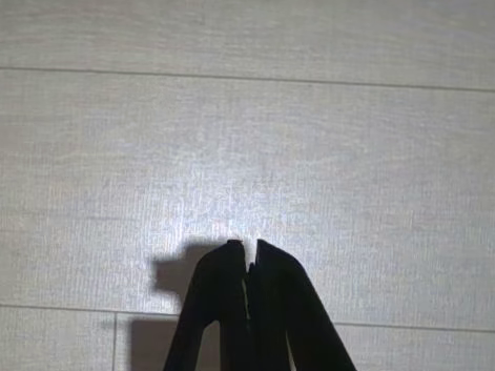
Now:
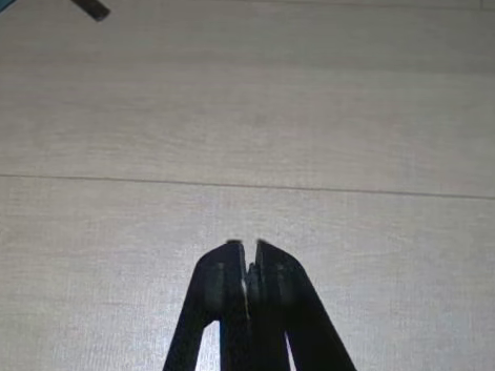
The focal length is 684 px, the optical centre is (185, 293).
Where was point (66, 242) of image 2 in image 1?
[45, 147]
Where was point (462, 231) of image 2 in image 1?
out of view
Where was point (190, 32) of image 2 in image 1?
out of view
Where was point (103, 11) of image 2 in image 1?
out of view
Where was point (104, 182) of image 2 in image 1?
[86, 74]
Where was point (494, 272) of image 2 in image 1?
out of view
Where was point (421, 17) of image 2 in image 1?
out of view
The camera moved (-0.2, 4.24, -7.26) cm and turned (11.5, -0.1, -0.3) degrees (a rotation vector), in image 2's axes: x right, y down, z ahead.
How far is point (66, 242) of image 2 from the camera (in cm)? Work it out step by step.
In image 1: (45, 147)
Lens distortion: small
Corrected for the turn = (45, 147) rotated by (-11.5, 0.1, 0.3) degrees = (50, 286)
Disparity in y = 286 - 242 = 44 px
Pixels from centre = 286 - 293 = -7 px
Depth = (focal length · move down - pixels from centre · move ahead) / disparity = (684 · 4.24 - (-7) · (-7.26)) / 44 = (2900.16 - 50.82) / 44 = 2849.34 / 44 = 64.8 cm
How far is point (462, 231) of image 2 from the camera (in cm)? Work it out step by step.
In image 1: out of view, so can't triangulate
Depth ≈ 64.9 cm
